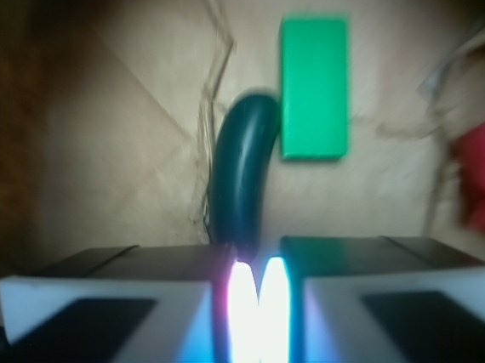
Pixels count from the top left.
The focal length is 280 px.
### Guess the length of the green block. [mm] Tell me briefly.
About 62 mm, I think.

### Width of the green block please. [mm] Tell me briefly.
Just about 28 mm.

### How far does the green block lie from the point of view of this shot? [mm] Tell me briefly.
Estimated at 120 mm.

